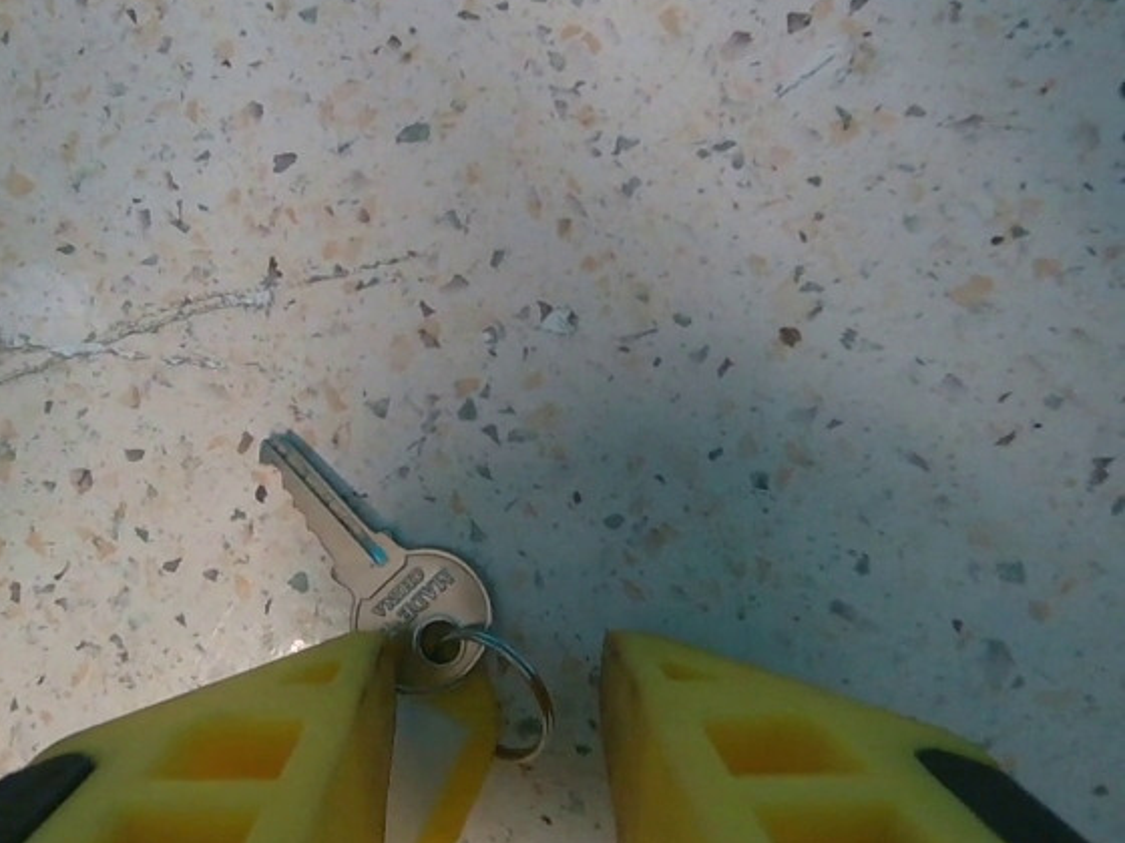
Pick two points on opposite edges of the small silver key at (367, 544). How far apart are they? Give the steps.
Real size ≈ 4.0 cm
Endpoints: (276, 434), (469, 667)
Apparent size = √((469 − 276)² + (667 − 434)²) = 303 px
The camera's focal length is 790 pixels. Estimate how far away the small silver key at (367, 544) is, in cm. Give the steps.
Distance = focal length × real size ÷ apparent size = 790 × 4.0 ÷ 303 = 10.4 cm
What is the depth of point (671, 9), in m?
0.098
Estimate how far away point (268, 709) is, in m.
0.071
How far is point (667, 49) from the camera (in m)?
0.098
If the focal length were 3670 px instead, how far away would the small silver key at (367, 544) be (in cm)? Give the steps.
Distance = focal length × real size ÷ apparent size = 3670 × 4.0 ÷ 303 = 48.4 cm
